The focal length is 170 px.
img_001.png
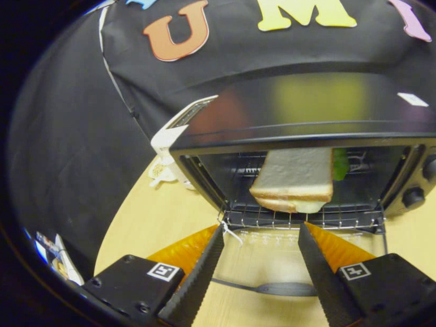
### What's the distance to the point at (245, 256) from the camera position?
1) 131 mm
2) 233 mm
2) 233 mm

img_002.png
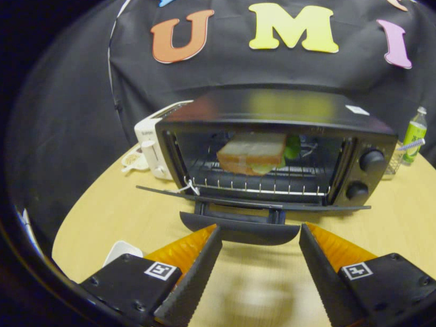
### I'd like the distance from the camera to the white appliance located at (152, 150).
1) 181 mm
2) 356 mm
2) 356 mm

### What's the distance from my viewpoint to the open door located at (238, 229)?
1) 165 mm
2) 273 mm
1) 165 mm

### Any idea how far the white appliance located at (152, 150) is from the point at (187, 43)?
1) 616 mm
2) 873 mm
1) 616 mm

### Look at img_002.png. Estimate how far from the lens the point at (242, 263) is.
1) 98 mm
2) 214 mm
2) 214 mm

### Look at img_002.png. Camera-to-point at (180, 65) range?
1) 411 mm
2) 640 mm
2) 640 mm

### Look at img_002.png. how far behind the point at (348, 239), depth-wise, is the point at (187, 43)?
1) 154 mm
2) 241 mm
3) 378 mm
3) 378 mm

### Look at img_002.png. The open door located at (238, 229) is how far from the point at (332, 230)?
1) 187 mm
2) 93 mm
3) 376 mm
1) 187 mm

